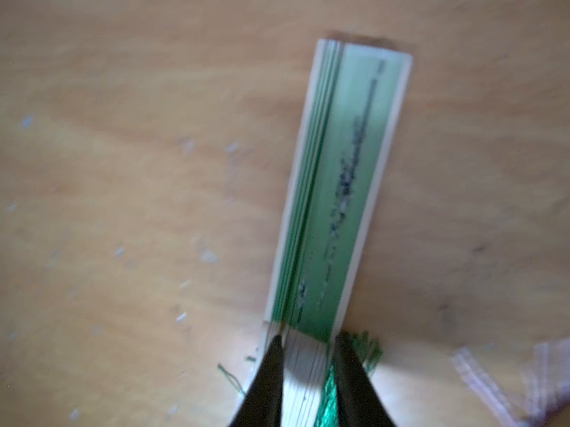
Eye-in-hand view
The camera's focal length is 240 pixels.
[request] distance camera the spot at pixel (257, 93)
Give it in m.
[reply] 0.102m.
[request] How far away does the spot at pixel (129, 306) sit from the point where this was shot? Give it in m.
[reply] 0.128m.
[request] Work out whether the spot at pixel (315, 356) or the spot at pixel (56, 231) is the more distant one.
[reply] The spot at pixel (56, 231).
[request] Estimate the real-world distance between the spot at pixel (129, 306) and the spot at pixel (315, 356). Give it in m.
[reply] 0.096m.
